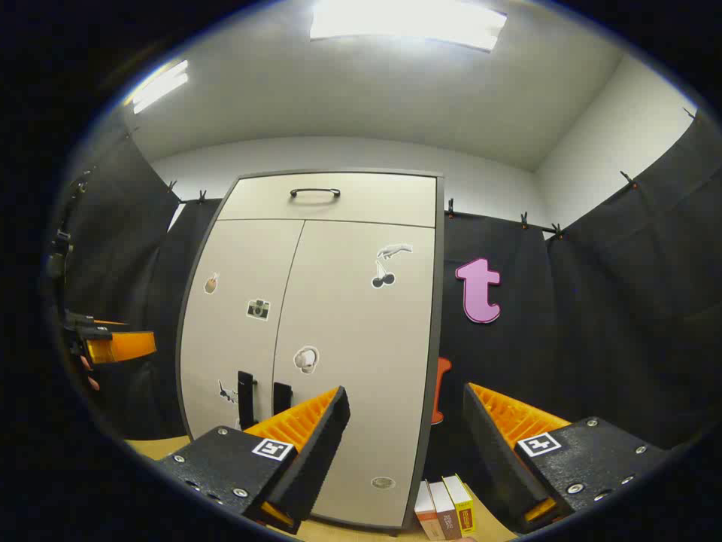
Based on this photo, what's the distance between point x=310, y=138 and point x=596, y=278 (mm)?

approx. 2350 mm

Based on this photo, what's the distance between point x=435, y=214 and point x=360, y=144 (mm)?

approx. 1840 mm

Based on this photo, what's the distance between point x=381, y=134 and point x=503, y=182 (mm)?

approx. 1244 mm

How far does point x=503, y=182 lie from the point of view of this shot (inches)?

approx. 68.2 in

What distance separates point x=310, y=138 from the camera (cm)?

approx. 187.3 cm

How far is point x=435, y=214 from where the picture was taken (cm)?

approx. 46.8 cm

